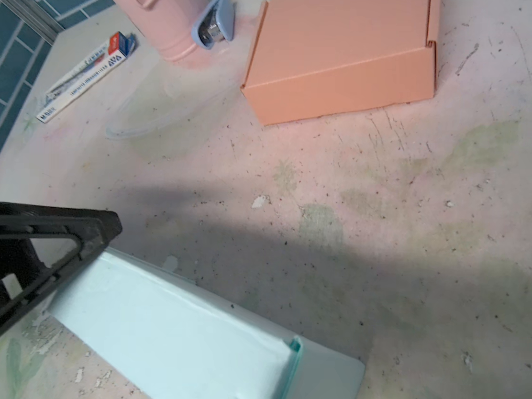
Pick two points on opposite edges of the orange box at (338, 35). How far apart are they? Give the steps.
Real span ≈ 15.0 cm
Opposite edges: (250, 52), (439, 17)
Span in pixels = √((439 − 250)² + (52 − 17)²) = 192 px
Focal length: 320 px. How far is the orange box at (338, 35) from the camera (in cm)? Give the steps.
Depth = focal length × real span / span in pixels = 320 × 15.0 / 192 = 25.0 cm
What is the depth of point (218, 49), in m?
0.392
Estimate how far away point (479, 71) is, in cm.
23.4
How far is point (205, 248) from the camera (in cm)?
28.8
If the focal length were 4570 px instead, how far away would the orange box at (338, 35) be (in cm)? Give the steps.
Depth = focal length × real span / span in pixels = 4570 × 15.0 / 192 = 357.0 cm
